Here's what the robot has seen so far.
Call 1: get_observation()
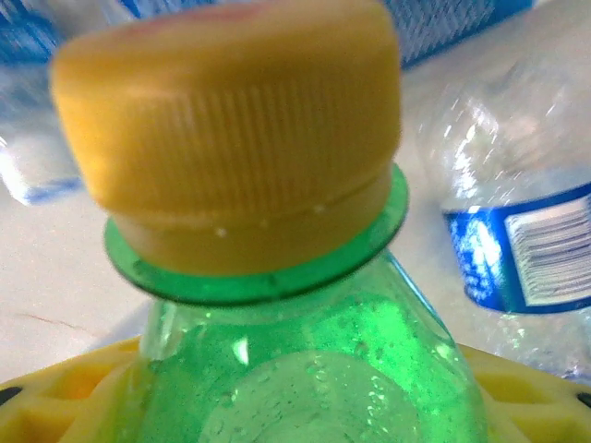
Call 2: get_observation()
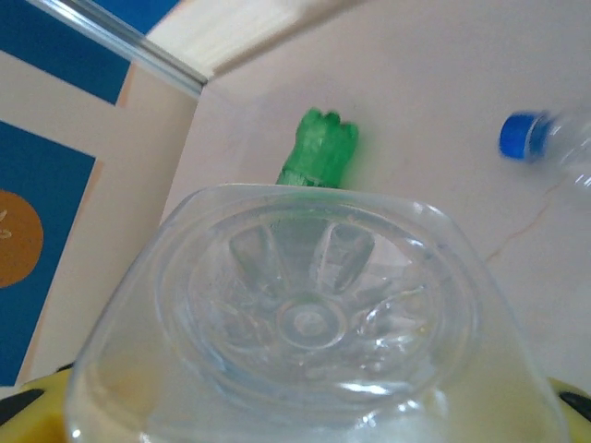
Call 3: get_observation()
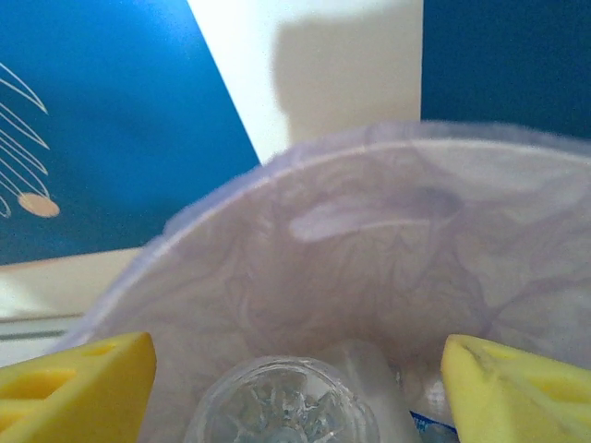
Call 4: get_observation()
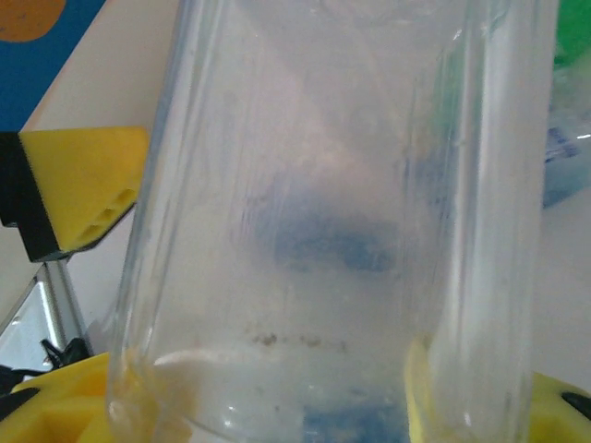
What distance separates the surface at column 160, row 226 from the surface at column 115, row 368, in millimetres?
About 57 millimeters

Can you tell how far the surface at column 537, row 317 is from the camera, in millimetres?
About 199 millimeters

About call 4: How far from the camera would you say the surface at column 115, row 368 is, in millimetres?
About 72 millimeters

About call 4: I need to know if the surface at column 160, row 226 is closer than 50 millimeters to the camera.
No

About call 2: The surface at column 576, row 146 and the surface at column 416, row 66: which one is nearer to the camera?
The surface at column 576, row 146

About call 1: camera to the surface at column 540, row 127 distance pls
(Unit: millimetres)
About 166 millimeters

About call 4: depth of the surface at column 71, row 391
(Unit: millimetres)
About 63 millimeters

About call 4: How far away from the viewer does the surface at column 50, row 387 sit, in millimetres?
About 64 millimeters

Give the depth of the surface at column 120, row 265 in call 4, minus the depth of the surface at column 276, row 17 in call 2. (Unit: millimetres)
-97 millimeters

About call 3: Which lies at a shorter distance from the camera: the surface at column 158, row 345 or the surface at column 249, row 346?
The surface at column 158, row 345

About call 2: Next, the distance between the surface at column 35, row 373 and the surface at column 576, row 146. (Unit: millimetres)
About 784 millimeters

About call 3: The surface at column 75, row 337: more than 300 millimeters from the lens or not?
No

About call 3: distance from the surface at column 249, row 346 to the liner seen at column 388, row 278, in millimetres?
About 98 millimeters

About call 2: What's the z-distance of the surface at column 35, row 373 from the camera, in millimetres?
About 610 millimeters

